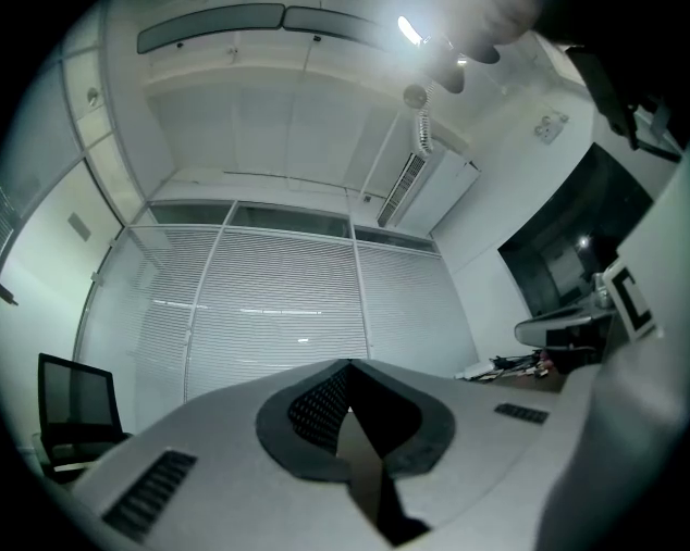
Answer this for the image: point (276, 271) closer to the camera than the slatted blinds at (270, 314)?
no
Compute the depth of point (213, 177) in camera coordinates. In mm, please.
1593
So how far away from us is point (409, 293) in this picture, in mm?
1553
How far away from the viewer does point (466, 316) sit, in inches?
63.6
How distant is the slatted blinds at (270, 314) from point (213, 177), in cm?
197.1
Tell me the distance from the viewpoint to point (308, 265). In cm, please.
139.1
